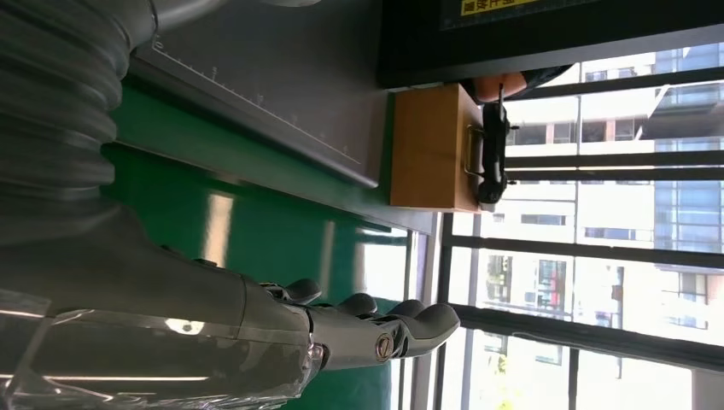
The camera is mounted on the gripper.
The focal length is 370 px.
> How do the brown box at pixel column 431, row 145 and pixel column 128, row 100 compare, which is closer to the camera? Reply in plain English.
That's pixel column 128, row 100.
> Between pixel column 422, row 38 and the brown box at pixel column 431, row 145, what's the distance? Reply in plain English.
Estimated: 7.7 inches.
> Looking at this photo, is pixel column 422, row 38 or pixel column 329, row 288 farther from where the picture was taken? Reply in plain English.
I'd go with pixel column 329, row 288.
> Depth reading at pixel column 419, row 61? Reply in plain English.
19.8 inches.
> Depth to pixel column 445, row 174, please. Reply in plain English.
I'd say 25.2 inches.
